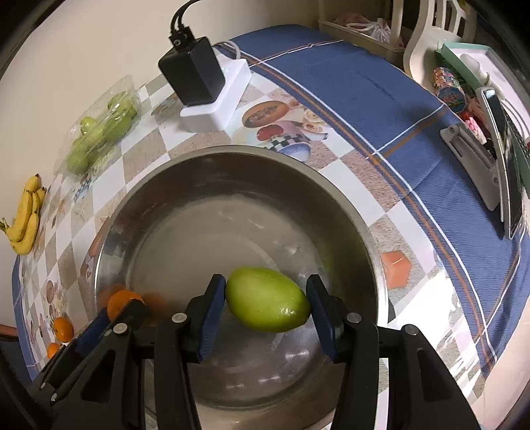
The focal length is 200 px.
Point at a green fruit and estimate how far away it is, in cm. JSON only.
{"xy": [265, 300], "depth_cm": 9.9}
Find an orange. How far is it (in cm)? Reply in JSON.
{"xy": [118, 300], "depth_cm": 12.9}
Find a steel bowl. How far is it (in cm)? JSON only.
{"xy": [219, 209], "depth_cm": 16.1}
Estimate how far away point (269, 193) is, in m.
0.148
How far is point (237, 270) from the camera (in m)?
0.116
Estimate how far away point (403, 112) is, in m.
0.166
